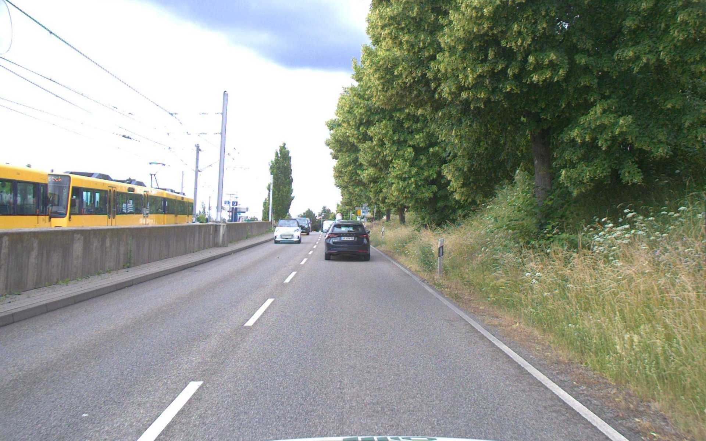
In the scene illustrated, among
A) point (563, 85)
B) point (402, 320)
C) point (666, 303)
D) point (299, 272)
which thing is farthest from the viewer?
point (299, 272)

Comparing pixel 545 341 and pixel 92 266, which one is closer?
pixel 545 341

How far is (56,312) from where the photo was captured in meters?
9.80

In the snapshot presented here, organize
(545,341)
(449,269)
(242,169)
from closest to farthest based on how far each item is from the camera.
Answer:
(545,341), (449,269), (242,169)

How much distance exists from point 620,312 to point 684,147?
5899 millimetres

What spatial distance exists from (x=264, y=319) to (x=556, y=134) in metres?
8.27

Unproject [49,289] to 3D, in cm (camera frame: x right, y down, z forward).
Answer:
(-589, 131, 1129)

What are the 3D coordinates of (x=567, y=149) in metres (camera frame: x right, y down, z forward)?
(4.16, -1.27, 11.80)

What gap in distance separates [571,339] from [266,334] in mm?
3927

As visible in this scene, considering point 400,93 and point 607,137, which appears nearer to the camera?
point 607,137

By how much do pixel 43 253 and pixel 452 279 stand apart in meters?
8.90

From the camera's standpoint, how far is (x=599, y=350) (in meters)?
6.61

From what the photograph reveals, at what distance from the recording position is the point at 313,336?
7913 millimetres

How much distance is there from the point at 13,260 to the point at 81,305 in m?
1.33

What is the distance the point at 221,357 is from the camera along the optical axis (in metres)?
6.63

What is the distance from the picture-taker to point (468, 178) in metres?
14.9

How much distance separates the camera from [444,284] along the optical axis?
549 inches

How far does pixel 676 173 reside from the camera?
1403 cm

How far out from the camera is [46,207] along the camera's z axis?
76.4 feet

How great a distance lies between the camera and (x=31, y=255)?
1083 cm

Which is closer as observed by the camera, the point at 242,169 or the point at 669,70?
the point at 669,70

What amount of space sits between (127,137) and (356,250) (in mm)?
15306

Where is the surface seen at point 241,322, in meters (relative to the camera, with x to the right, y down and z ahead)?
(-1.77, 1.52, 8.98)
